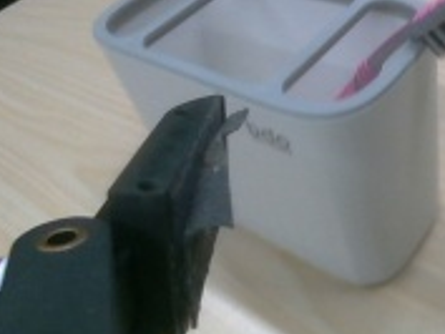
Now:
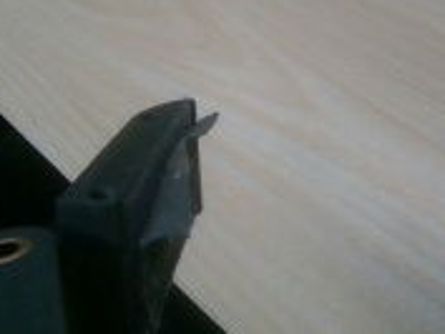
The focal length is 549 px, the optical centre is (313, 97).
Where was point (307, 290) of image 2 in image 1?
out of view
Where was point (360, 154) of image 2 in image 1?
out of view
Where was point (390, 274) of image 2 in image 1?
out of view
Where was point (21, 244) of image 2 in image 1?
on the gripper
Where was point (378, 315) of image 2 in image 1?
out of view
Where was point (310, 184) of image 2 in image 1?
out of view
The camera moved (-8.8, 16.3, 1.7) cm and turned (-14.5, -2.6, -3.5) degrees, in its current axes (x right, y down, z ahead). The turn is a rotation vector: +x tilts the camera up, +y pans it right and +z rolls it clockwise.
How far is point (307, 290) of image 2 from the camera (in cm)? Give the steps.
Same point in image 1: out of view, so can't triangulate
Depth by eye ≈ 13.7 cm
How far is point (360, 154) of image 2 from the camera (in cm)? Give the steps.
Same point in image 1: out of view, so can't triangulate
Depth by eye ≈ 15.7 cm
